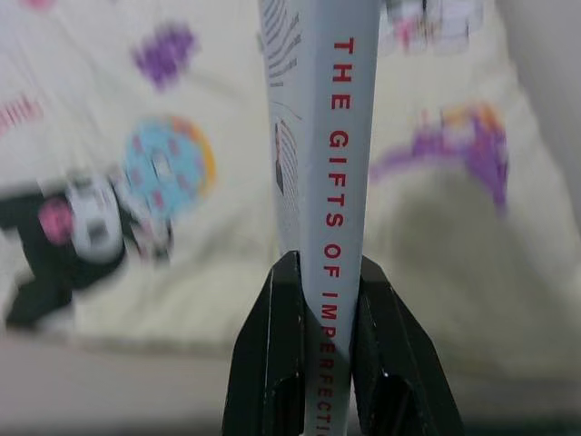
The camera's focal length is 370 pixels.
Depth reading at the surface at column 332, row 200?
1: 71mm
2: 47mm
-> 1
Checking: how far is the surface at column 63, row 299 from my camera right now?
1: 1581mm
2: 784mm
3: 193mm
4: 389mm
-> 4
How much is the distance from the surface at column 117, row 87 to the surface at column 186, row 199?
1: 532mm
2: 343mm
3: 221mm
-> 3
